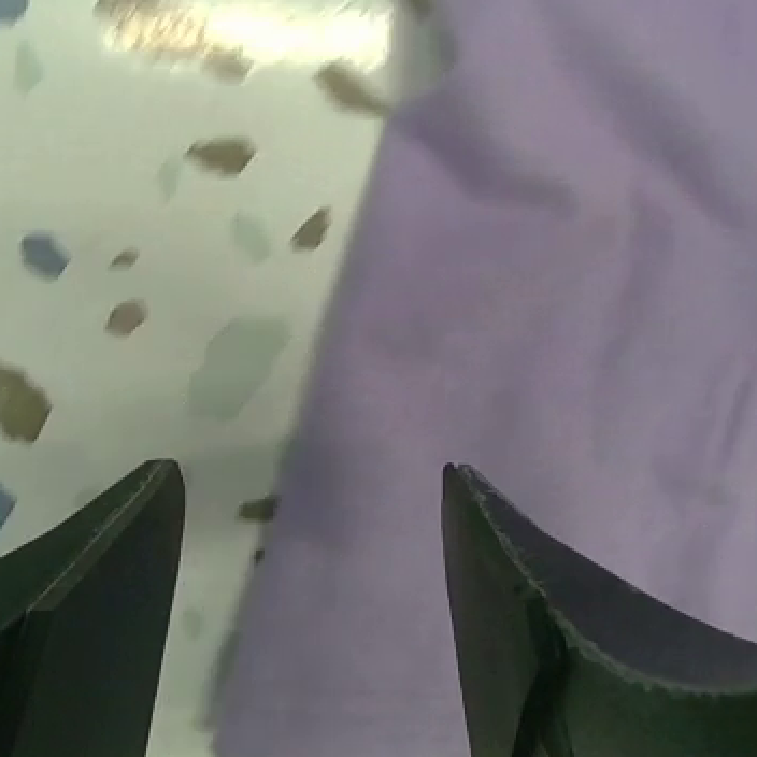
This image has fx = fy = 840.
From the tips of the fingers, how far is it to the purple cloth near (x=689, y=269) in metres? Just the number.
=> 0.122
